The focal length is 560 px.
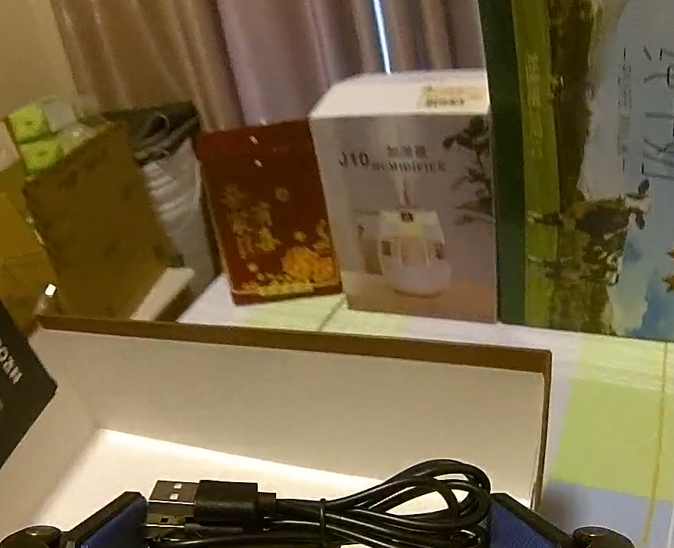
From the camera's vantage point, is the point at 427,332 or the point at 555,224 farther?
the point at 427,332

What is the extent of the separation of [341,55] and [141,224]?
0.632 meters

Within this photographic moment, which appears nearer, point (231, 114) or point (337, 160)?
point (337, 160)

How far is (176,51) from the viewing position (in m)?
1.439

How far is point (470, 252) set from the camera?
0.427 m

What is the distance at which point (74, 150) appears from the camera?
1.050 metres

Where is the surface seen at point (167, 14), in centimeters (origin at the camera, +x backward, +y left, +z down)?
(-137.2, 44.3, -71.8)

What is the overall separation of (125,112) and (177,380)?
4.646 feet

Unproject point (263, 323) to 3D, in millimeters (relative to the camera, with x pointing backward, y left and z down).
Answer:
(-508, 66, 44)

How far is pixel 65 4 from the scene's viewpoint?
1.480m

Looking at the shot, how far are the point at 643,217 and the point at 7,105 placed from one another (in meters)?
1.757

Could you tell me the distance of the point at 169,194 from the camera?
54.24 inches

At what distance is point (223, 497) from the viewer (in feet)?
0.395

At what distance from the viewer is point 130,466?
37.8 centimetres

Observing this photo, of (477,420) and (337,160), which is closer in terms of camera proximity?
(477,420)

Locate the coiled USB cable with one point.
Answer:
(317,507)

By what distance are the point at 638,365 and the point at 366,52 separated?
109.5 cm

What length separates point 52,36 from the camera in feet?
5.131
